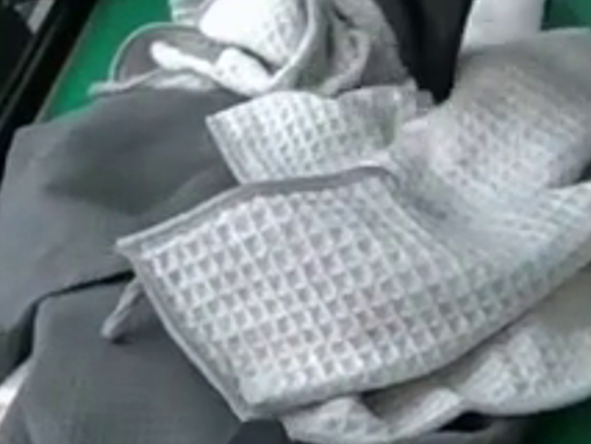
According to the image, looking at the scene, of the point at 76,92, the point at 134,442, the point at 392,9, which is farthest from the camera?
the point at 76,92

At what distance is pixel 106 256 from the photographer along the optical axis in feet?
1.241

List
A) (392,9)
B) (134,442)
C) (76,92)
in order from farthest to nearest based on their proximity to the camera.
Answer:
(76,92)
(392,9)
(134,442)

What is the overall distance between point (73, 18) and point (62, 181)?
1.059 feet

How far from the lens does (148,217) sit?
0.407 metres

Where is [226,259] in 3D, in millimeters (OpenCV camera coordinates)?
(-23, 14, 317)

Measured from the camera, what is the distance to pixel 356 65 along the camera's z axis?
17.76 inches

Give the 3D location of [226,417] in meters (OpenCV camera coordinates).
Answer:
(-0.023, 0.066, 0.304)

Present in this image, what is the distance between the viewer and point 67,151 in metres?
0.445

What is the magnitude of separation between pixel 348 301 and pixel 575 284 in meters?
0.094

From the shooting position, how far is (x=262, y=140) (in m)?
0.425

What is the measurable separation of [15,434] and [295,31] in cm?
24.0

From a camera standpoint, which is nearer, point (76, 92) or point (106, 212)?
point (106, 212)

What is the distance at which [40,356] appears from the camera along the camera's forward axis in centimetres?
33.0

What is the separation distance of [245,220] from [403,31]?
0.146 metres

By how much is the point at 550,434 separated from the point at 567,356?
0.032 meters

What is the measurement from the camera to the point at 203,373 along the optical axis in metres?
0.312

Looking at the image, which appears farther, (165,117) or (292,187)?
(165,117)

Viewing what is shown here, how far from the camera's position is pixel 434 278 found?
0.311 m

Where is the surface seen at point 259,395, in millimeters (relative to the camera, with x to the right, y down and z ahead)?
(-12, 60, 310)

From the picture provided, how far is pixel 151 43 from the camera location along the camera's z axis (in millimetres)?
535

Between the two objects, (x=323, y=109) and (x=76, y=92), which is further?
(x=76, y=92)

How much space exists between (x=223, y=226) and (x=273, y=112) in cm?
12.6
